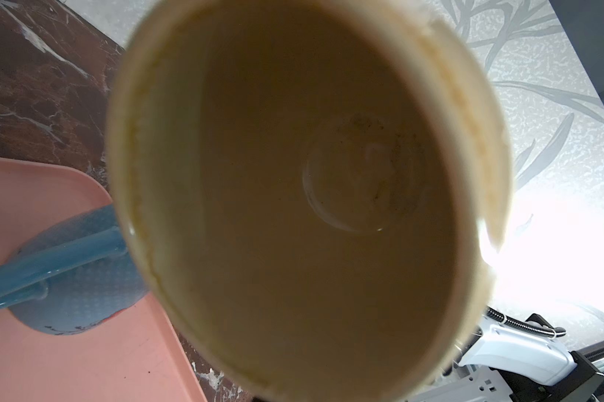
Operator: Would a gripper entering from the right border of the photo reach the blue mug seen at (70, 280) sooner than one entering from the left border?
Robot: no
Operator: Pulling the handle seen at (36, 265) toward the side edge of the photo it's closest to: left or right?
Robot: left
